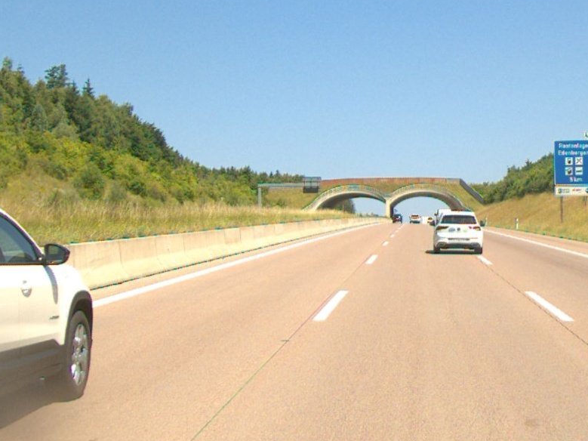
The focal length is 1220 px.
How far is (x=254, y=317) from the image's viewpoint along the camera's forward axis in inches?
675

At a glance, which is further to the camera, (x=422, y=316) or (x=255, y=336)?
(x=422, y=316)

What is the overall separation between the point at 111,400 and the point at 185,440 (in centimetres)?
178

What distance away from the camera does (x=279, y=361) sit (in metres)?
12.2

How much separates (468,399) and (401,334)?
5006 millimetres

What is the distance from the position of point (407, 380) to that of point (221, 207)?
34280mm

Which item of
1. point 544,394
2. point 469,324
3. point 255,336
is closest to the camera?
point 544,394

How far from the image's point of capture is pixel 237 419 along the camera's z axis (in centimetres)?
890

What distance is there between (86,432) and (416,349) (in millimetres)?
5423

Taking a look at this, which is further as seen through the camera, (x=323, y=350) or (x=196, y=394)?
(x=323, y=350)

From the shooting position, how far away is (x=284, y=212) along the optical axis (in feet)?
195

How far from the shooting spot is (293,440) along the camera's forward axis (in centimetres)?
808

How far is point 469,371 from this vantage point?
11352mm

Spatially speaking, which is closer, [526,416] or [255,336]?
[526,416]

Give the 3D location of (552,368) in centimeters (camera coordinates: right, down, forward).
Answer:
(247, 136, 1153)

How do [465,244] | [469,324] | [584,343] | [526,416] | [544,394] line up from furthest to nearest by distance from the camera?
[465,244] → [469,324] → [584,343] → [544,394] → [526,416]

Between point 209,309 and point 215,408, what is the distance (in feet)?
29.8

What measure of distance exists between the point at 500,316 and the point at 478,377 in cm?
644

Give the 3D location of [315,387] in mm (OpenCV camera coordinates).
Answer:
(185, 1363, 10527)

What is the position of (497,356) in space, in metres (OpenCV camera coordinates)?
(2.10, 1.35, 12.50)

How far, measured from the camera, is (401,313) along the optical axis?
17811 millimetres

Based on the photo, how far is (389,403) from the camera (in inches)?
379

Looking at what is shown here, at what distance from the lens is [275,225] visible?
2144 inches
